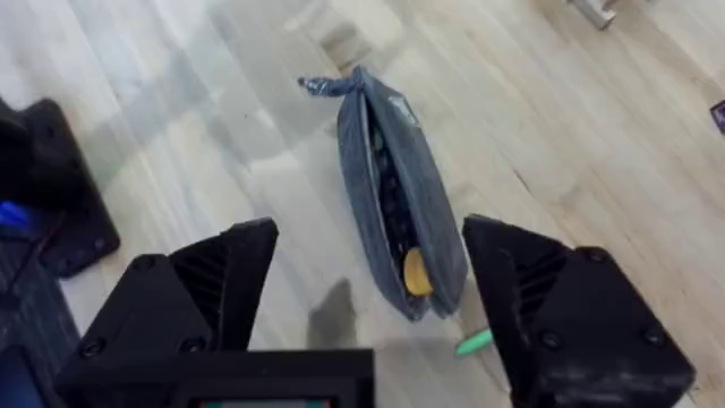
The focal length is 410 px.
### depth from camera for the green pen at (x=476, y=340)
37.1 centimetres

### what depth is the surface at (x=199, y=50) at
47.8 centimetres

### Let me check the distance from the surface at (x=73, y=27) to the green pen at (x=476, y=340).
57.4 centimetres

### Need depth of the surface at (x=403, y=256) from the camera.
36.9 centimetres

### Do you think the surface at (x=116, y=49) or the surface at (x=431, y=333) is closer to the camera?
The surface at (x=431, y=333)

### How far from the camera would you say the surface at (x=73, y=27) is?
49.7 centimetres

